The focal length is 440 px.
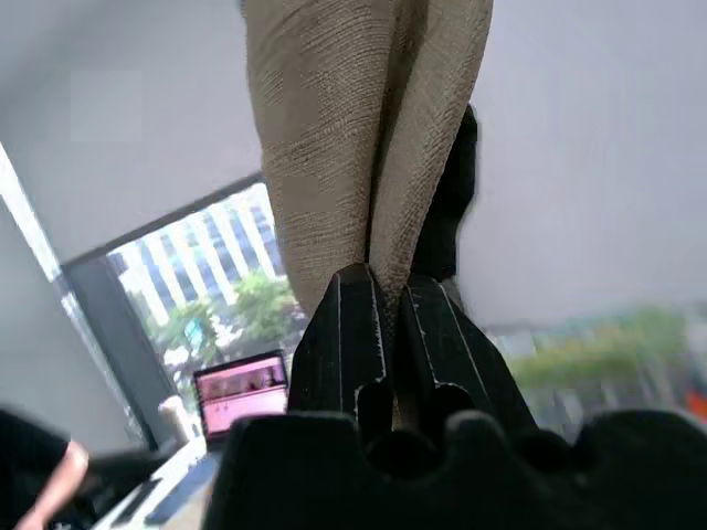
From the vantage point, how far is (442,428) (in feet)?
0.214

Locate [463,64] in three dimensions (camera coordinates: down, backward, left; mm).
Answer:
(-38, -83, -22)

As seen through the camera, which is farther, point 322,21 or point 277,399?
point 277,399

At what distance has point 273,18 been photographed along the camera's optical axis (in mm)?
113

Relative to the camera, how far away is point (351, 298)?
7.7cm

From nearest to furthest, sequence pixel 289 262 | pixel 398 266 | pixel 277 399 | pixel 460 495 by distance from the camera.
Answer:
pixel 460 495 → pixel 398 266 → pixel 289 262 → pixel 277 399

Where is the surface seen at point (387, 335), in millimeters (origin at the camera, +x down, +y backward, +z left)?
(12, -70, -6)

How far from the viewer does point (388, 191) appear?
9.7 cm

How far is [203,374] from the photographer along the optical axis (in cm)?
99.4

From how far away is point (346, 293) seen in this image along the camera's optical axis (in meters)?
0.079

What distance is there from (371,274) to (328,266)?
0.023 metres

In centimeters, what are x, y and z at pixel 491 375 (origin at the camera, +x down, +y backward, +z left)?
(1.7, -6.6, -2.1)

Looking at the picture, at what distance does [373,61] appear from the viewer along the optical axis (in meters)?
0.101

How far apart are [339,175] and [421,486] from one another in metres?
0.074

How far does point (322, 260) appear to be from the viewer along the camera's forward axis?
0.114 m

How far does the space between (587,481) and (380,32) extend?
9.6cm

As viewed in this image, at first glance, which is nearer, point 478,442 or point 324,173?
point 478,442

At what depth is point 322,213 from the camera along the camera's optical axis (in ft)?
0.367

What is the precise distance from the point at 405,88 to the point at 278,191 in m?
0.045

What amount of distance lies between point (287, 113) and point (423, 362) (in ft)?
0.261

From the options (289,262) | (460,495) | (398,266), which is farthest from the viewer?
(289,262)

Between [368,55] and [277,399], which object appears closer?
[368,55]

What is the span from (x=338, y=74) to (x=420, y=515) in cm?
9.3
